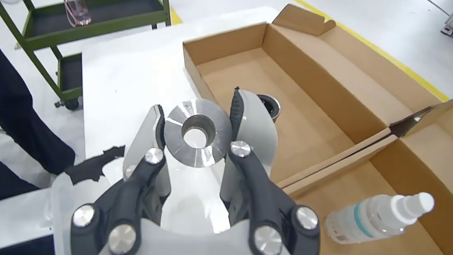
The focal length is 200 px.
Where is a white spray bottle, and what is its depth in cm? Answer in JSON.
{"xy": [373, 219], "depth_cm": 17.0}
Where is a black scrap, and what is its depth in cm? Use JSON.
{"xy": [92, 163], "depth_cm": 21.5}
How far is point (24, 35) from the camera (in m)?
0.81
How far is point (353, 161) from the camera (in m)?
0.23
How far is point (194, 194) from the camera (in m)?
0.28
